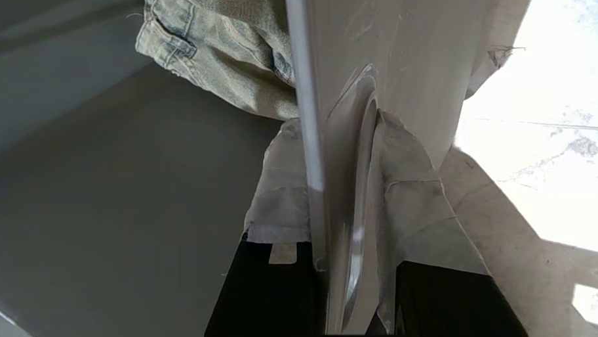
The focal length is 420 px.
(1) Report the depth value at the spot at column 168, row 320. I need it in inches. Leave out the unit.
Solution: 9.8
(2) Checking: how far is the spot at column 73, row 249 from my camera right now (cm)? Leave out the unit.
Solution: 28.4
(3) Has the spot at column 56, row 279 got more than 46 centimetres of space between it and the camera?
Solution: No
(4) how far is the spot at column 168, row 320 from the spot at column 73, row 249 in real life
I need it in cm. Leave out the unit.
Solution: 9.0
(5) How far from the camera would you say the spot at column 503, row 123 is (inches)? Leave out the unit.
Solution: 16.6
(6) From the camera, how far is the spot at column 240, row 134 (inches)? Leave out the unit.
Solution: 15.1
